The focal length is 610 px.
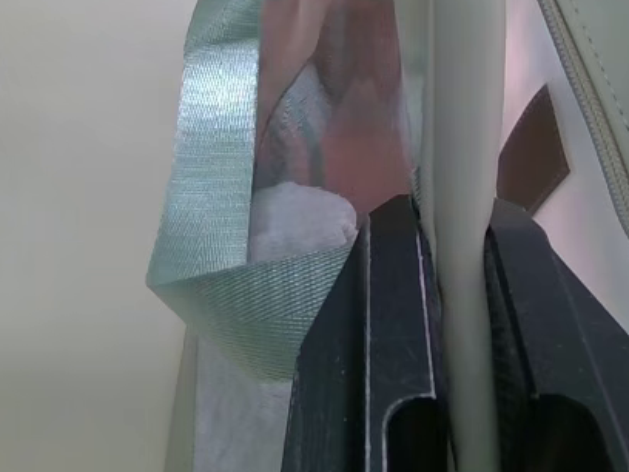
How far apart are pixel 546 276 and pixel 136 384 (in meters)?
0.157

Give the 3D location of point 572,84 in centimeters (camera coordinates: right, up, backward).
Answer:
(4.6, 2.7, -10.4)

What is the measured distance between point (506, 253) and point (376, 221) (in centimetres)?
1.6

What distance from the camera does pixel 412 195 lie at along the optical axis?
0.077 meters

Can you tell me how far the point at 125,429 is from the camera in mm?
188

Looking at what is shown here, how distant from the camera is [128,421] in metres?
0.189

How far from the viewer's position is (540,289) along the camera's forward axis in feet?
0.206

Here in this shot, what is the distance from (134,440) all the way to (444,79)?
154 mm

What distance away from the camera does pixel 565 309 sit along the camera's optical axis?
0.200 feet

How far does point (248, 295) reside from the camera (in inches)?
4.15

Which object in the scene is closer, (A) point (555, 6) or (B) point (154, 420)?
(A) point (555, 6)

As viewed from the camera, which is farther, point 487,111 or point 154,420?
point 154,420

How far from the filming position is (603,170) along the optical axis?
0.318 feet

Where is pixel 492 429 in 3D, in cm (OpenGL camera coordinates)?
(1.9, -2.0, -6.3)

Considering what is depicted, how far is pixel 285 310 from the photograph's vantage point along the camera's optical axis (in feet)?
0.336
